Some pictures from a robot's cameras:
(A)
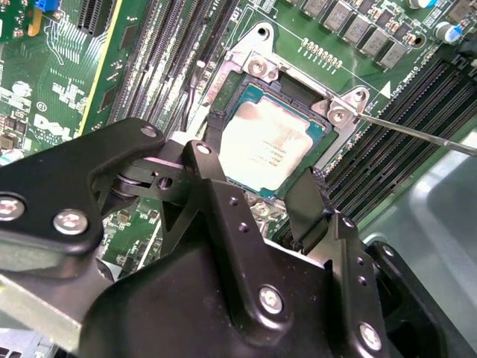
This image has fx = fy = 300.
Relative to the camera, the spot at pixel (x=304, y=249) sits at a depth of 11.9 centimeters.
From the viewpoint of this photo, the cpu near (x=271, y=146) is 15.2 centimeters away.
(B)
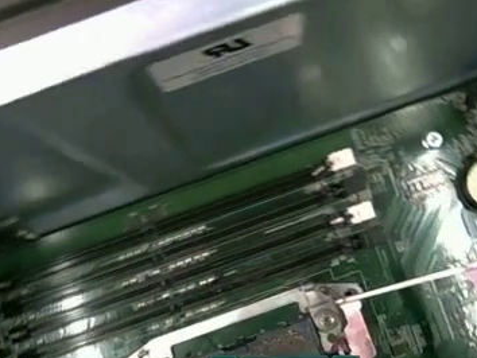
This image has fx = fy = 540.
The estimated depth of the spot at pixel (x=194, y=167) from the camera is 19.8 centimeters.
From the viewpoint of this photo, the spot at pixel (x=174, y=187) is 21.4 centimeters away.
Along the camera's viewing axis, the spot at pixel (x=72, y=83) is 6.9 centimeters out.
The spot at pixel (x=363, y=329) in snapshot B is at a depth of 19.1 centimeters.
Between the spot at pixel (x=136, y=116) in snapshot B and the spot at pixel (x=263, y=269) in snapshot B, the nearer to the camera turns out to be the spot at pixel (x=136, y=116) in snapshot B.
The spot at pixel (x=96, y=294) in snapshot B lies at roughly 20.9 centimeters from the camera.
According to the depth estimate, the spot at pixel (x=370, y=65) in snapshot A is 13.7 centimeters from the camera.
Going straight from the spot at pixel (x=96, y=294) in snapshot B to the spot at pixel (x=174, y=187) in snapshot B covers 5.2 centimeters.
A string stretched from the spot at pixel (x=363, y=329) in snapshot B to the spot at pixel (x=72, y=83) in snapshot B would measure 15.4 centimeters.
